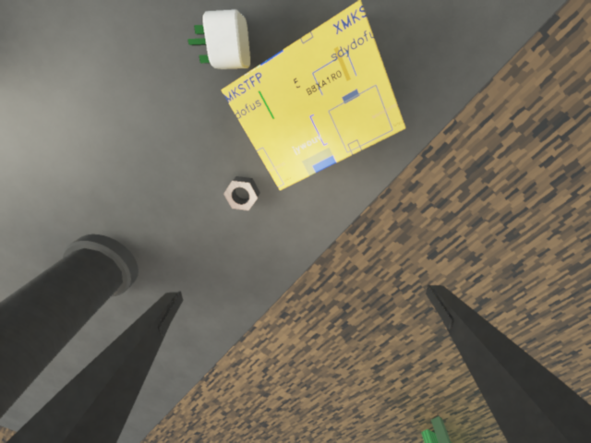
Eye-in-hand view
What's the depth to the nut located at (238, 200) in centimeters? 31.0 centimetres
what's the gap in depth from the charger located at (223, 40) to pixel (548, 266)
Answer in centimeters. 112.8 centimetres
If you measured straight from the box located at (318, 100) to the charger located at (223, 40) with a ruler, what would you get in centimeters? 8.8 centimetres
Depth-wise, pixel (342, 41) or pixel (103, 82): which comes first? Pixel (342, 41)
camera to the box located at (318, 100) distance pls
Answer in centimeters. 21.3 centimetres
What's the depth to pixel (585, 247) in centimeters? 128.7 centimetres
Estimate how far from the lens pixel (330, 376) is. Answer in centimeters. 183.0 centimetres
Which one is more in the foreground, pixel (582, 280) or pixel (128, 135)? Pixel (128, 135)
